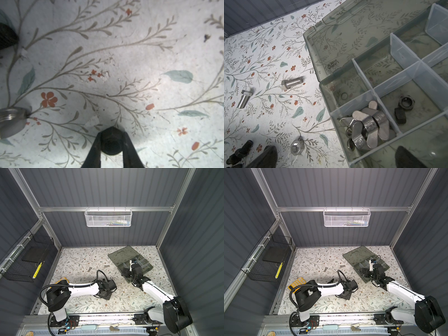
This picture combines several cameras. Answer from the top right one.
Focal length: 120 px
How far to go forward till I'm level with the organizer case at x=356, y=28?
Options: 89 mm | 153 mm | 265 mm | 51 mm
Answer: 265 mm
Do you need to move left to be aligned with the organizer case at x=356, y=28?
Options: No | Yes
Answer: No
